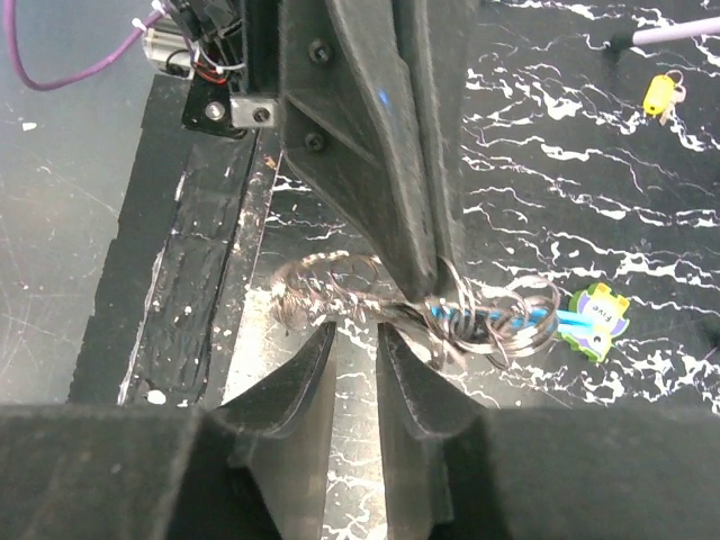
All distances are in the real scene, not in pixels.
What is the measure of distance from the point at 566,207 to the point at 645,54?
0.210 metres

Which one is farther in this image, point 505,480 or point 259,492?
point 259,492

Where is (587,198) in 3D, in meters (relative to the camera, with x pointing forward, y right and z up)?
(0.473, 0.245, 0.082)

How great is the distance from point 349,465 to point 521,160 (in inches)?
14.34

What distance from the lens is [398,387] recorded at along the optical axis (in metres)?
0.090

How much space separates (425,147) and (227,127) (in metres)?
0.412

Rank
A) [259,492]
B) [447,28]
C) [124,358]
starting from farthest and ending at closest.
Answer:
[124,358], [447,28], [259,492]

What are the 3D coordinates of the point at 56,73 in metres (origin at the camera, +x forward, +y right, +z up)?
(0.481, -0.335, 0.222)

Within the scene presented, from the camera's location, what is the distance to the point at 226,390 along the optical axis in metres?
0.439

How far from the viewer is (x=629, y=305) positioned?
457 millimetres

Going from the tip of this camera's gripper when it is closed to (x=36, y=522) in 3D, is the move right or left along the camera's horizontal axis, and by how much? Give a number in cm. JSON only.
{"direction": "left", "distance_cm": 2.0}

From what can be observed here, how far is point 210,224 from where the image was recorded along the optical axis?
46.3cm

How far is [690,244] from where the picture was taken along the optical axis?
0.468 metres

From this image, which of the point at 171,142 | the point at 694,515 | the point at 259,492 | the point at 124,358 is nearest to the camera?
the point at 694,515

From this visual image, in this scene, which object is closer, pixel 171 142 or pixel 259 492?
pixel 259 492

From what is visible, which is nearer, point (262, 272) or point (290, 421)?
point (290, 421)

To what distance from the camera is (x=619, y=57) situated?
0.497m

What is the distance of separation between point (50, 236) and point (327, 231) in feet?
0.950

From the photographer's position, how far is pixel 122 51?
19.00 inches

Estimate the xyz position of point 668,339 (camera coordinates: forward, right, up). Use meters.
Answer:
(0.453, 0.320, -0.067)

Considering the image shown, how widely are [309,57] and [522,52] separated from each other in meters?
0.453

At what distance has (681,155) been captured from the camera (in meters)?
0.482

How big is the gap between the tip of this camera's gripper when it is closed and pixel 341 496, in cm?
33.7

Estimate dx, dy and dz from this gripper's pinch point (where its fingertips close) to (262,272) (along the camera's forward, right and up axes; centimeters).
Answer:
(30.5, -9.9, 2.1)

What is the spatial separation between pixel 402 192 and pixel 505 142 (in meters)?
0.416

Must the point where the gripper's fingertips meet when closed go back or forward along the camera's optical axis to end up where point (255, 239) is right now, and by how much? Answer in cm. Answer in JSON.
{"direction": "forward", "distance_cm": 31.3}

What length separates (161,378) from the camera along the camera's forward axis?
43.9cm
